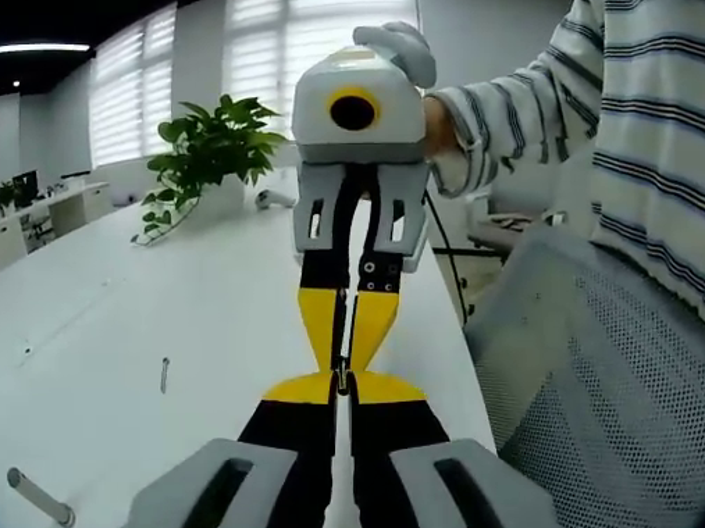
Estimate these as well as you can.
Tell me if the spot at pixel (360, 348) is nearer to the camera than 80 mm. no
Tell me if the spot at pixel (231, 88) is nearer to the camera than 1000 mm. no
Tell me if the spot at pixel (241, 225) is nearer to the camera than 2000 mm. yes
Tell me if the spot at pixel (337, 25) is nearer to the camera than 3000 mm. yes
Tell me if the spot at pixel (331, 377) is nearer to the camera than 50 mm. no
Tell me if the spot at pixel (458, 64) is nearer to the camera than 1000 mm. no
